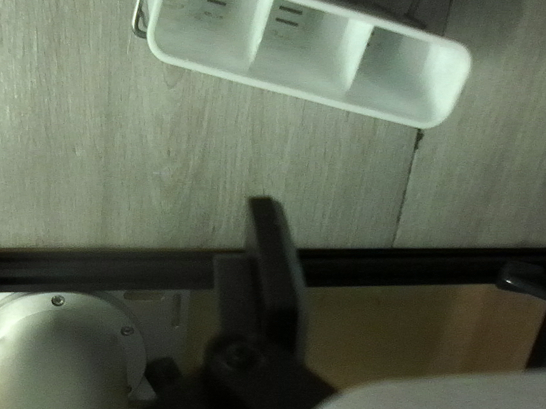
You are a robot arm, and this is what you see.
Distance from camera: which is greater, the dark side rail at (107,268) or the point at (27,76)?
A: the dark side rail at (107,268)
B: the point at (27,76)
A: the dark side rail at (107,268)

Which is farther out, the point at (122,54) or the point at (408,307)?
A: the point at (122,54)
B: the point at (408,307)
B: the point at (408,307)

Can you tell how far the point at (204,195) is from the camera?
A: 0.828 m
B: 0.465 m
B: 0.465 m

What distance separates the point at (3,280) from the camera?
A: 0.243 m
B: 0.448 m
B: 0.448 m

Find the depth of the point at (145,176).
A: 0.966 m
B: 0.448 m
B: 0.448 m

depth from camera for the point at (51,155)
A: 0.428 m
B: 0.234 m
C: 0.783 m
A: 0.428 m

